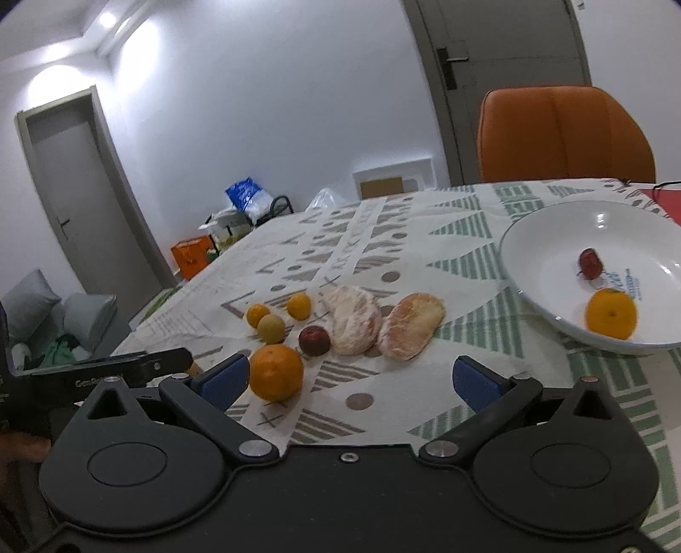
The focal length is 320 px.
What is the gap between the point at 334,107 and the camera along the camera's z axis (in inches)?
61.98

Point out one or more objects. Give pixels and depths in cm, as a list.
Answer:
- small red fruit [590,263]: 20.5 cm
- white bowl [553,238]: 25.5 cm
- large orange [276,371]: 20.4 cm

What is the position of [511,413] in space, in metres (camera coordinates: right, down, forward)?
(0.040, 0.033, 0.066)

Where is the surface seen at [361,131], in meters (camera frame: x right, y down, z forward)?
(0.065, -0.821, 1.612)

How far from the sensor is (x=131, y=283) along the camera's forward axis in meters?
2.271

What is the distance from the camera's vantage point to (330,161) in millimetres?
1765

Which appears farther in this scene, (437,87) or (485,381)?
(437,87)

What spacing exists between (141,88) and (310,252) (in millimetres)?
2565

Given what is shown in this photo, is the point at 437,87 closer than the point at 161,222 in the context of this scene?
Yes

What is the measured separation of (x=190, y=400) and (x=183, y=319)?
0.341 meters

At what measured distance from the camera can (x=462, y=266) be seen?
0.289m

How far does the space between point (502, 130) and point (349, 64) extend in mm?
1213

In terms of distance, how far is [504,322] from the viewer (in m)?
0.213

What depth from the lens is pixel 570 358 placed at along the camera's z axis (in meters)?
0.167

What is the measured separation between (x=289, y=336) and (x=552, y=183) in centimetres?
43.6

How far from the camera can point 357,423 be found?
183mm

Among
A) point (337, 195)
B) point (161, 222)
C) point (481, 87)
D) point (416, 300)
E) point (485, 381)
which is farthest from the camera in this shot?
point (161, 222)

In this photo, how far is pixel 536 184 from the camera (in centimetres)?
41.8
